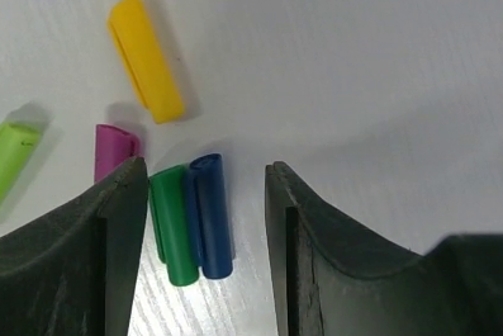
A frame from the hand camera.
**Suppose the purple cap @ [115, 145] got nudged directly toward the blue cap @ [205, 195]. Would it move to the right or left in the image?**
Right.

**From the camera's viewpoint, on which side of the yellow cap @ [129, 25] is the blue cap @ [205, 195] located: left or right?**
Right.

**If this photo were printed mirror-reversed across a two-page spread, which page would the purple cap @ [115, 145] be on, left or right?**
Right.

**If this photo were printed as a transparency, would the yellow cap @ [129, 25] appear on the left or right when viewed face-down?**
Right.

